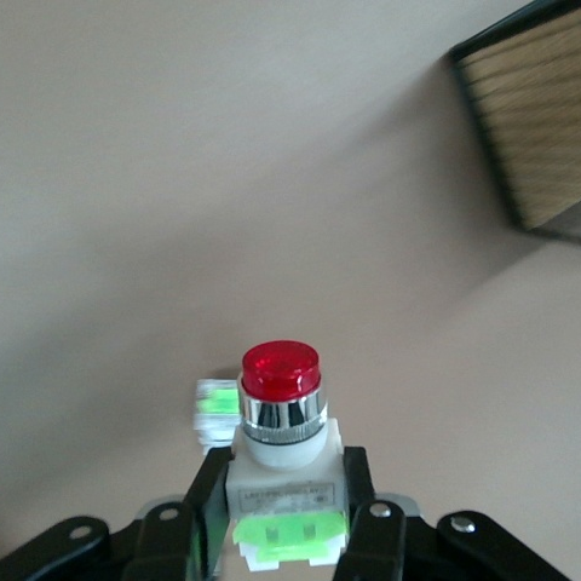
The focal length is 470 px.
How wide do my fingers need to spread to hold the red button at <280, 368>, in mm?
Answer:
22 millimeters.
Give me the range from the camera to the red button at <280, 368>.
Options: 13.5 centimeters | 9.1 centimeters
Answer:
13.5 centimeters
